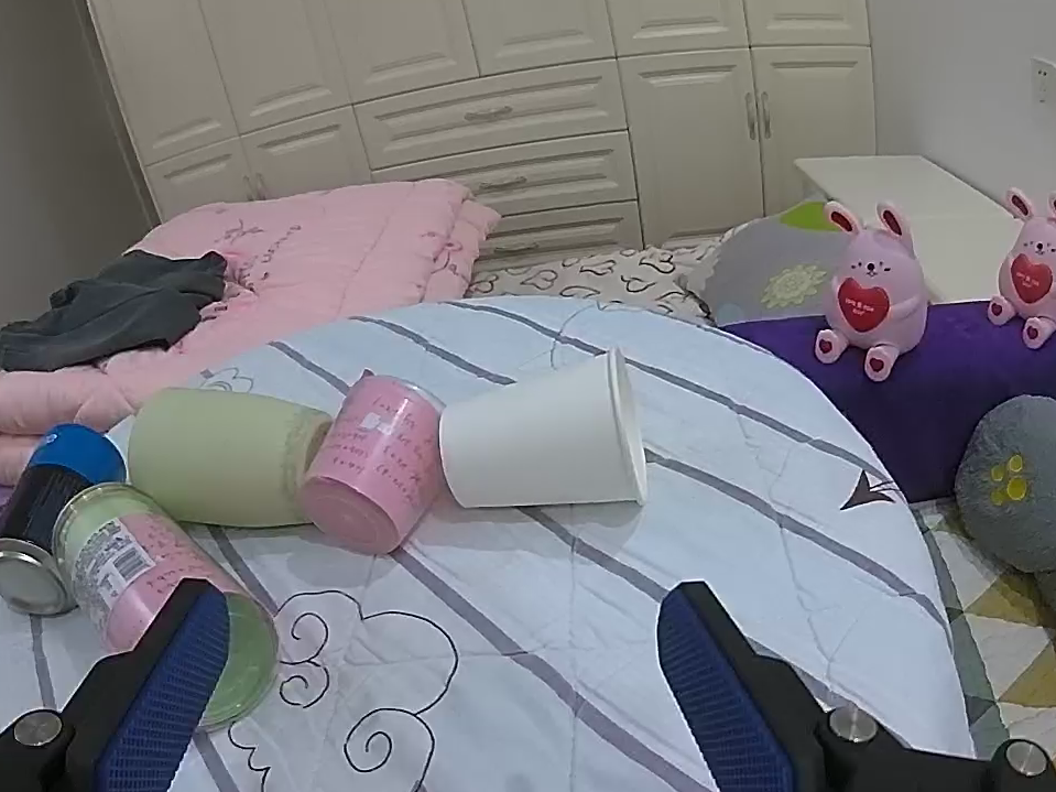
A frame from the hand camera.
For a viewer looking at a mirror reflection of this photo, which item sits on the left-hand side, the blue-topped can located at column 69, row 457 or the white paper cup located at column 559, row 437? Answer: the white paper cup
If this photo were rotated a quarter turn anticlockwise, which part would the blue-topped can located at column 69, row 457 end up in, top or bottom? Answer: bottom
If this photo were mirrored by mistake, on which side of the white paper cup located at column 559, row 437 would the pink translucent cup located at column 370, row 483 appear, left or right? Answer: right
